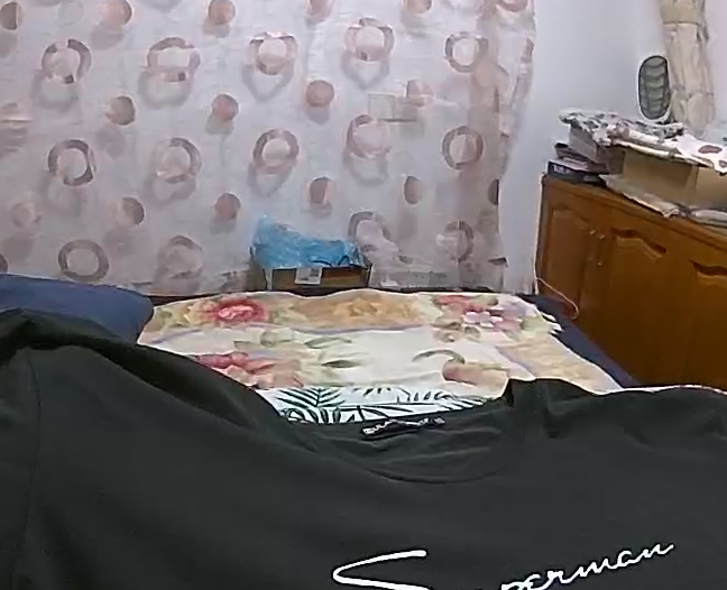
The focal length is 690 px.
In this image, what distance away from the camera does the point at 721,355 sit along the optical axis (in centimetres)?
159.6

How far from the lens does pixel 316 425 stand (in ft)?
1.485

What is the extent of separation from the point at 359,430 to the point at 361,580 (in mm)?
163

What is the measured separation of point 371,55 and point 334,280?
0.746 metres

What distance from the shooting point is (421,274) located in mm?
2358

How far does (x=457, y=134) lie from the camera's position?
2.256m

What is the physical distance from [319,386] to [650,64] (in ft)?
6.255

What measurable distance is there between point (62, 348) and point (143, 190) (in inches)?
72.76

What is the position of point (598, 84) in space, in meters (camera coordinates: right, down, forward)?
(0.882, -0.795, 2.381)

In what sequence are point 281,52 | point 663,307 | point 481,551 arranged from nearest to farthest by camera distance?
point 481,551, point 663,307, point 281,52

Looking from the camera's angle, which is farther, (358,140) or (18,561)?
(358,140)

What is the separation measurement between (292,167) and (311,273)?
35.8cm

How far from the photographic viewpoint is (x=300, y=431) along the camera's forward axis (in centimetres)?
43.4

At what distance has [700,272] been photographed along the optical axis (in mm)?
1683

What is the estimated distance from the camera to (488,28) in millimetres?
2191

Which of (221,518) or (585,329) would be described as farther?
(585,329)

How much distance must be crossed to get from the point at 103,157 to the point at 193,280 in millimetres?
494

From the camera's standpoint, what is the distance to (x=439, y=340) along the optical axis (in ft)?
4.657

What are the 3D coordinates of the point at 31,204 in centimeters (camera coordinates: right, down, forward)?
(-100.9, -30.8, 195.4)

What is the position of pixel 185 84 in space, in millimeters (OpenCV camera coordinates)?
(-521, -659, 2005)

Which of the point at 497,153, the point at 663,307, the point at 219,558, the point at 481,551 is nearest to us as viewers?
the point at 219,558

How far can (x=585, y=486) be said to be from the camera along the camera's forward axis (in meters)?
0.403

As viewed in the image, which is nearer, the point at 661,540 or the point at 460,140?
the point at 661,540
